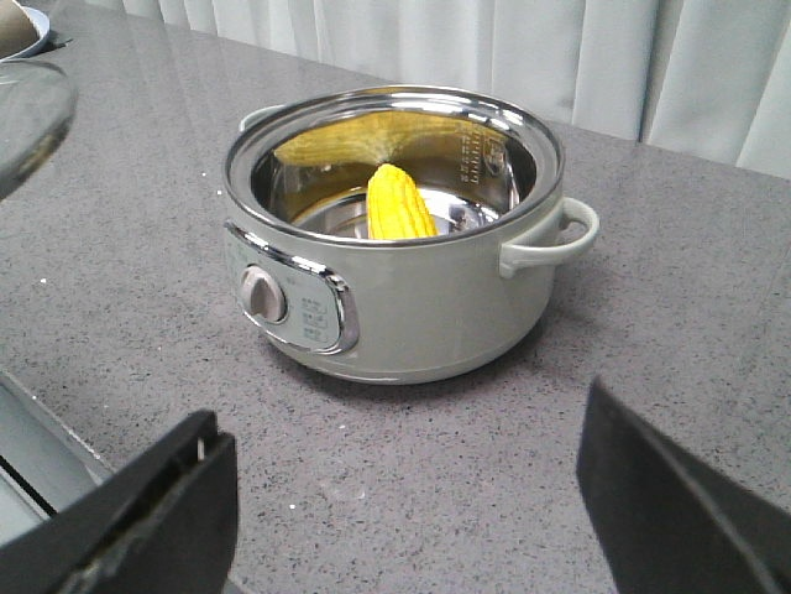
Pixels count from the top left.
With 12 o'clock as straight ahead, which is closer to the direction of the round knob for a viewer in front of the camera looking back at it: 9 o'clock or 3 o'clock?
3 o'clock

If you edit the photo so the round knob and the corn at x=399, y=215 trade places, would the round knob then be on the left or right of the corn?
right

